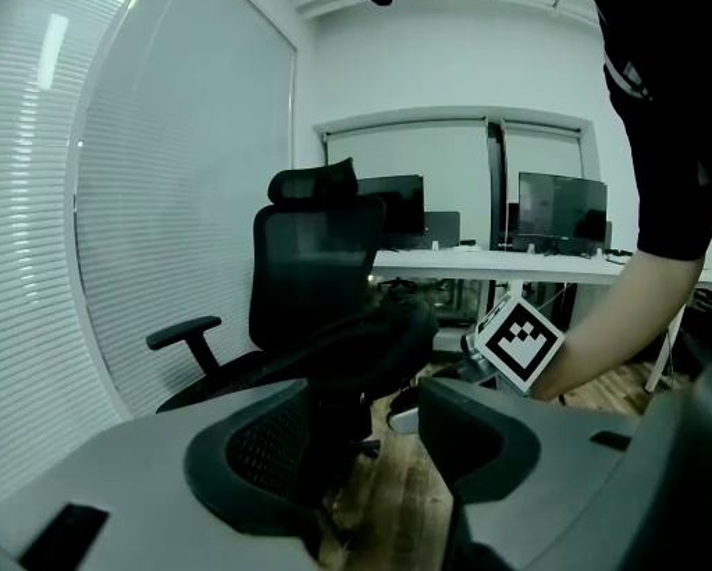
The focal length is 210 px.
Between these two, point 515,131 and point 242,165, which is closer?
point 242,165

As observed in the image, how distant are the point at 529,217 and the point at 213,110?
1793mm

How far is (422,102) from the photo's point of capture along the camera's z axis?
48.15 inches

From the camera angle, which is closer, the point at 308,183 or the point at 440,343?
the point at 308,183

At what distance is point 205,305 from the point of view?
2.666 ft

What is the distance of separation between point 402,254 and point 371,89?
1391 mm

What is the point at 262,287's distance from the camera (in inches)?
29.81

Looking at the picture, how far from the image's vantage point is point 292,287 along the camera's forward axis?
72.5cm

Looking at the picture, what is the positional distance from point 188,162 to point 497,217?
200.0cm

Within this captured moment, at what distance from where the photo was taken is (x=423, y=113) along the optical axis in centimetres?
130.3

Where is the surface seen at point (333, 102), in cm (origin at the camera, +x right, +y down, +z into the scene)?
(-20.7, -152.3, 141.5)

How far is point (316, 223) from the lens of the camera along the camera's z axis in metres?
0.72

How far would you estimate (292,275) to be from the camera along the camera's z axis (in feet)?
2.38

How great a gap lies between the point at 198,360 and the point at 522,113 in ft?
7.90

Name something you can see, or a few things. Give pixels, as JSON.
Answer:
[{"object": "black bag", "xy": [353, 337]}]

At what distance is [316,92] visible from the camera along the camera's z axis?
56.40 inches

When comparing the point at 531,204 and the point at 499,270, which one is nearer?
the point at 499,270

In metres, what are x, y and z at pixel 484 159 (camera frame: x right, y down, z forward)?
(1.002, -0.986, 1.331)
